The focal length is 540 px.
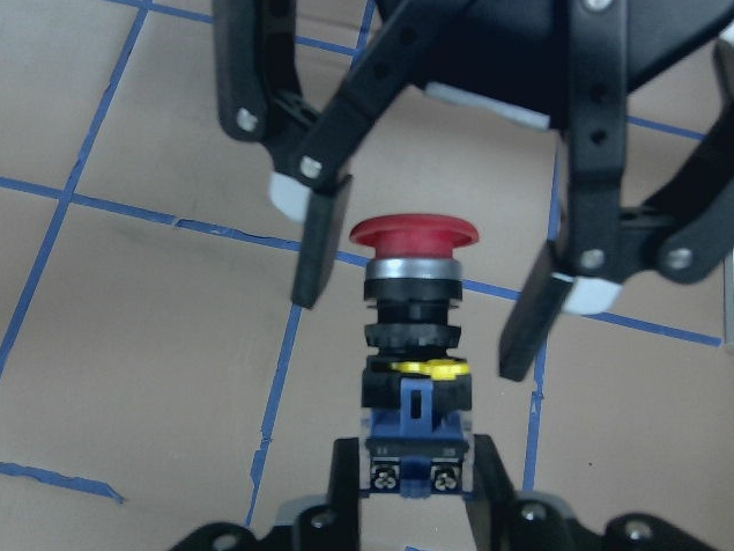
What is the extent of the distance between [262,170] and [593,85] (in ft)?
1.44

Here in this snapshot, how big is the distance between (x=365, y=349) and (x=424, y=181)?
0.584ft

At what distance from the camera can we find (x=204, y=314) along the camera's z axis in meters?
0.48

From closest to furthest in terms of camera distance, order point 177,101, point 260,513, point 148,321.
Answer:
point 260,513, point 148,321, point 177,101

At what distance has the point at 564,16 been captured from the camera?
0.382 feet

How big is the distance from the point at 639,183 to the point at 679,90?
0.13 meters

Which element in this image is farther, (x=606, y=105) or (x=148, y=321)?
(x=148, y=321)

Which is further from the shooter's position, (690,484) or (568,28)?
(690,484)

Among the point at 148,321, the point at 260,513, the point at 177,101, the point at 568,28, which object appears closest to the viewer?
the point at 568,28

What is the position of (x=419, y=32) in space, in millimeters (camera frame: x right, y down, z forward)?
(12, -55, 122)

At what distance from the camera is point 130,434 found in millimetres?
453

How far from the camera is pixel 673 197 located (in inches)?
5.48

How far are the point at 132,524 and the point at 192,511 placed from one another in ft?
0.16

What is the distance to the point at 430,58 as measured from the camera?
125mm

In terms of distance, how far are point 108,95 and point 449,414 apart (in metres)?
0.52

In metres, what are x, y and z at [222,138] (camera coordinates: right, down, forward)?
(-0.140, -0.133, 0.528)

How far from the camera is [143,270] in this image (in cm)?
48.9

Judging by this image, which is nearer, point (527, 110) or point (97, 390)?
point (527, 110)

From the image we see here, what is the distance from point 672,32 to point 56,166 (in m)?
0.53

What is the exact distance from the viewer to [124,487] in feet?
1.45

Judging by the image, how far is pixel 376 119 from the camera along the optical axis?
135 millimetres

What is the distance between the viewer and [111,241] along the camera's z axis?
0.49m

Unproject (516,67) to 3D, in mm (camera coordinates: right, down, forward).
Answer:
(34, -47, 122)
